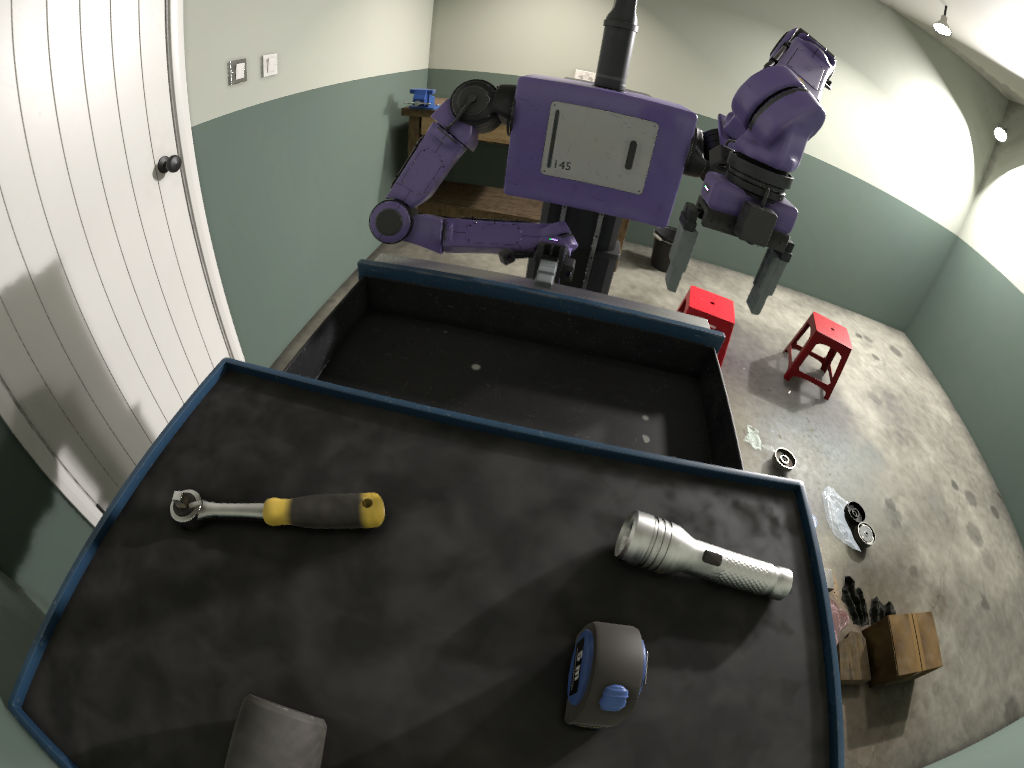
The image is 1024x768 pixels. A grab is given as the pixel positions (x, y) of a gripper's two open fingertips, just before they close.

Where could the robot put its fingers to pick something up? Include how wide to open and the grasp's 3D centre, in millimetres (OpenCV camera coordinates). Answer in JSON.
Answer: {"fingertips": [[559, 669], [649, 679]], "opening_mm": 62, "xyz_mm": [60, 189, 242]}

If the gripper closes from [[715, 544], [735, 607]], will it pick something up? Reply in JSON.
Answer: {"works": true}

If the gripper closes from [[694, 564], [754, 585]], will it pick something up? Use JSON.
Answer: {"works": false, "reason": "too_narrow"}

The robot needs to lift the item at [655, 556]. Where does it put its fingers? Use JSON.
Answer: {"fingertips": [[698, 607], [705, 534]]}

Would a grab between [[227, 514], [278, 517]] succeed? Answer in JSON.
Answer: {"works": false, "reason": "too_narrow"}

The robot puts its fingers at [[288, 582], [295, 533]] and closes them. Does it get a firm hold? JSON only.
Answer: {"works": false, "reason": "misses"}

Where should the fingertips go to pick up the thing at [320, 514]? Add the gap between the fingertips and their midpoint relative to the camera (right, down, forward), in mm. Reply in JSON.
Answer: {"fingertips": [[268, 539], [276, 495]], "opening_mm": 43, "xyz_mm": [-202, 112, 327]}

